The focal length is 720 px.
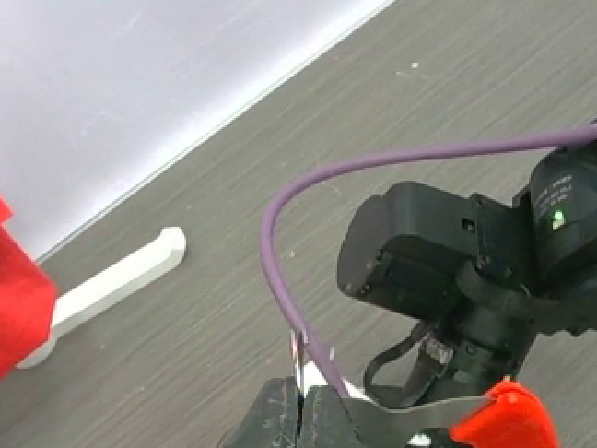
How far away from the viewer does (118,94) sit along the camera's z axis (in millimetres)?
771

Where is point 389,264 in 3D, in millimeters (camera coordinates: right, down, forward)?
(45, 20, 354)

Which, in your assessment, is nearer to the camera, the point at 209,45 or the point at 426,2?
the point at 209,45

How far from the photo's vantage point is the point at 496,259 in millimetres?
348

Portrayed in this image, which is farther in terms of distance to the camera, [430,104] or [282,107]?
[282,107]

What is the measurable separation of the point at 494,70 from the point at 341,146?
17.3 centimetres

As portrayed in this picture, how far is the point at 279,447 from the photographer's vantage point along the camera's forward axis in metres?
0.101

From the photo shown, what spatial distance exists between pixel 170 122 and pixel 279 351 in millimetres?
324

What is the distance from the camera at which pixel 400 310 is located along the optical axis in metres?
0.381

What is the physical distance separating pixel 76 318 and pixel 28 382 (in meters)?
0.077

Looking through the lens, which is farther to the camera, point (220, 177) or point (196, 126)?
point (196, 126)

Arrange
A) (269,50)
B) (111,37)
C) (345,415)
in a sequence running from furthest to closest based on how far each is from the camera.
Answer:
(269,50), (111,37), (345,415)

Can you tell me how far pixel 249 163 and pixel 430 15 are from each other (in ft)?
0.877

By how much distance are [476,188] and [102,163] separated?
40.0 cm

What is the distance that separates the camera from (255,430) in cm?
10.8

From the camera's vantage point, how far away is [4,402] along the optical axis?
68.0 centimetres

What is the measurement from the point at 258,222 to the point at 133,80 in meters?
0.203

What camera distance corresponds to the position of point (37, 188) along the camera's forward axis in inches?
30.39

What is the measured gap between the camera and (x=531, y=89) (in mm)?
720

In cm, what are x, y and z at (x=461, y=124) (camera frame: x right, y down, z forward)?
(16.0, -9.6, 72.2)

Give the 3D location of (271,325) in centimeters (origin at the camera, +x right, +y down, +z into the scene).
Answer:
(-2.4, 9.1, 64.0)

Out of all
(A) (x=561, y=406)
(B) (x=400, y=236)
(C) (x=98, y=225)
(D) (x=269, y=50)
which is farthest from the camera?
(D) (x=269, y=50)

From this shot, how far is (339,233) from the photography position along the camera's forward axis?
0.683 meters
